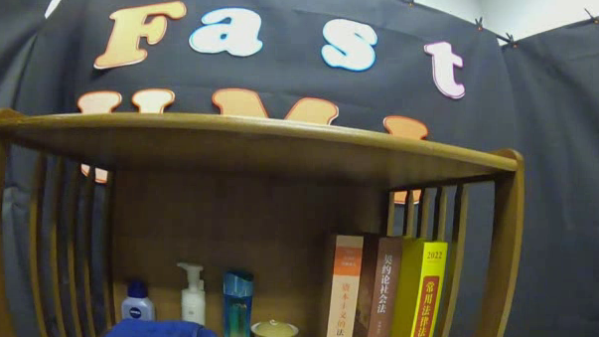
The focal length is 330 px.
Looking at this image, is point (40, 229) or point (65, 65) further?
point (65, 65)

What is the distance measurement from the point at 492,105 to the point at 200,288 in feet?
4.556

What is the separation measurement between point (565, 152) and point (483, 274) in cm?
80.1

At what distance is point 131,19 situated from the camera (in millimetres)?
942

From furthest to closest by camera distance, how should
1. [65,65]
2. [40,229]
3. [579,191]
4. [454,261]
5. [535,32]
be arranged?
[535,32]
[579,191]
[65,65]
[454,261]
[40,229]

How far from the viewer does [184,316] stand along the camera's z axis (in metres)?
0.519

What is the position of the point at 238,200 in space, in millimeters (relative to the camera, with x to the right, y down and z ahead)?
(-118, 69, 622)

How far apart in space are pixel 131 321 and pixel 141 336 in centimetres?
7.2

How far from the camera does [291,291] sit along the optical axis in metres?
0.600

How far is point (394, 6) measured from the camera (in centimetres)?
126.0

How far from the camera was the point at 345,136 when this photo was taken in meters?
0.294

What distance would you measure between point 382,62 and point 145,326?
45.94 inches

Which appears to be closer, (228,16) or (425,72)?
(228,16)

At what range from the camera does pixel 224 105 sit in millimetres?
919

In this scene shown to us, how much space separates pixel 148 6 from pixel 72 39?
12.14 inches

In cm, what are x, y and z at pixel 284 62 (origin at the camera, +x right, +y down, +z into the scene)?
(-4.8, -40.4, 102.1)

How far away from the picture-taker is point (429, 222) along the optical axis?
0.602 meters

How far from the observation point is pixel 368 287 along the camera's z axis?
0.471 m

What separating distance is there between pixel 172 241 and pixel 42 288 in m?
0.302

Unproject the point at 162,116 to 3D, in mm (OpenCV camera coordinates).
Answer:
(-121, -57, 271)

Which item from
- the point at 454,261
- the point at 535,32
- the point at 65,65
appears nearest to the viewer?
the point at 454,261

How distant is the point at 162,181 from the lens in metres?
0.603

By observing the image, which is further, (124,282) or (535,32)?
(535,32)
